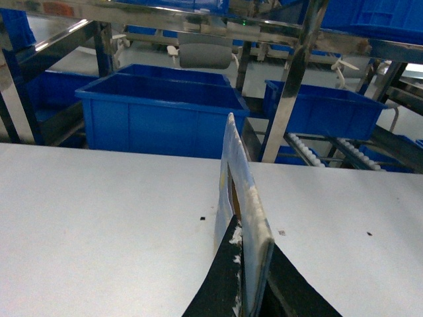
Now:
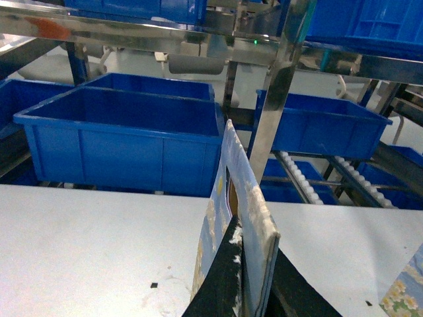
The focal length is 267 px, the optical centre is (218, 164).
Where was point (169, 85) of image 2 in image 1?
[187, 75]
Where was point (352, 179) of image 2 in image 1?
[352, 156]
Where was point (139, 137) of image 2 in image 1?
[179, 109]
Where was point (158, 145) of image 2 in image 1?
[194, 116]
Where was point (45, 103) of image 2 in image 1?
[95, 83]
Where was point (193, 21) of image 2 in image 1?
[222, 14]
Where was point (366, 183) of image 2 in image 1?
[365, 158]
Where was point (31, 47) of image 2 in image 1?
[73, 38]
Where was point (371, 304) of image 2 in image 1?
[371, 234]
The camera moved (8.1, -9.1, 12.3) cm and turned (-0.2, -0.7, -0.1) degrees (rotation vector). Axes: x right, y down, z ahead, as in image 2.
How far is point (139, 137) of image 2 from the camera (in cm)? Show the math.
In image 1: (179, 109)
Lens distortion: small
Without the rotation = (179, 109) rotated by (0.2, 0.7, 0.1) degrees = (182, 108)
Parallax in x = 182 - 139 = 43 px
Pixels from centre = 182 - 218 = -36 px
Depth = (focal length × move right - pixels from centre × move ahead) / parallax = (267 × 8.1 - (-36) × 12.3) / 43 = (2162.7 - (-442.8)) / 43 = 2605.5 / 43 = 60.6 cm
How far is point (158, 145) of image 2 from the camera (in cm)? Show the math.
In image 1: (194, 116)
Lens distortion: small
Without the rotation = (194, 116) rotated by (0.2, 0.7, 0.1) degrees = (197, 115)
Parallax in x = 197 - 158 = 39 px
Pixels from centre = 197 - 218 = -21 px
Depth = (focal length × move right - pixels from centre × move ahead) / parallax = (267 × 8.1 - (-21) × 12.3) / 39 = (2162.7 - (-258.3)) / 39 = 2421 / 39 = 62.1 cm
